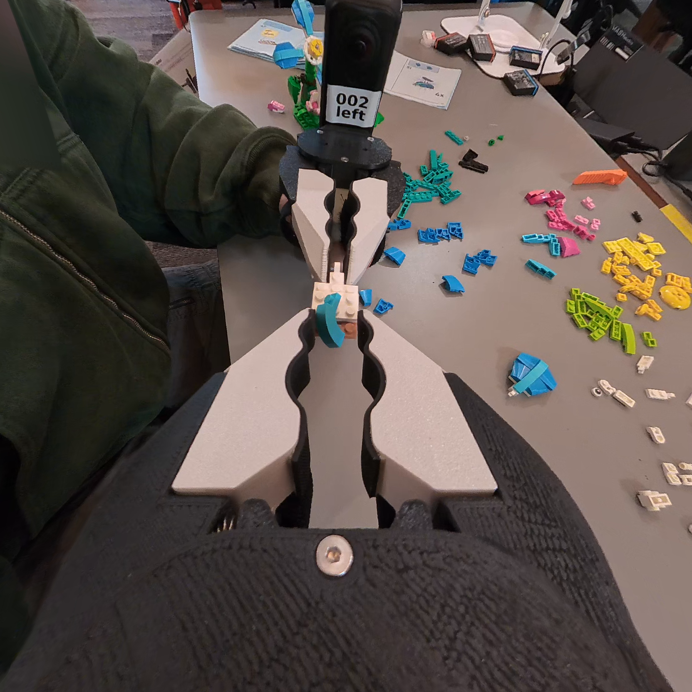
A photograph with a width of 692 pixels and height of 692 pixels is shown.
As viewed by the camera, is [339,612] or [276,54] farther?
[276,54]

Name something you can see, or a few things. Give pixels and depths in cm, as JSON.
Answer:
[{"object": "grey table", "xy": [447, 330], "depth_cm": 32.1}, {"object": "white plate", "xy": [346, 296], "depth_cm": 16.3}, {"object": "flower build", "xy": [307, 70], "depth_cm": 41.0}, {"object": "blue build", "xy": [531, 374], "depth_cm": 28.9}]

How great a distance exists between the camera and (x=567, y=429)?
0.287m

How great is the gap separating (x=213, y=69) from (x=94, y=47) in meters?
0.275

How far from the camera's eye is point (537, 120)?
50.0 cm

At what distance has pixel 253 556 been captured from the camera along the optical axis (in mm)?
50

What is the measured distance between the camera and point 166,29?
197.9 cm

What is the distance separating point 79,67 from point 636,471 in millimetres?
615

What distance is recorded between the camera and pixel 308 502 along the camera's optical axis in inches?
9.56

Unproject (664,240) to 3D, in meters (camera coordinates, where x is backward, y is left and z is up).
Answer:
(-0.404, -0.404, 0.134)

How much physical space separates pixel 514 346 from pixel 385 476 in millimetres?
297

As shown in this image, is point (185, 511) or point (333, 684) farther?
point (185, 511)

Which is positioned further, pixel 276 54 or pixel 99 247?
pixel 276 54

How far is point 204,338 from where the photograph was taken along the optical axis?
0.450 metres

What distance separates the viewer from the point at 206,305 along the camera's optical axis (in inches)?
17.99

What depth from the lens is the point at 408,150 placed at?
0.441 meters

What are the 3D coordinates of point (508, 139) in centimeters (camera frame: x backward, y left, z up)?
(-47.1, -24.5, 31.2)

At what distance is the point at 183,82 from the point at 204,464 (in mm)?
1141
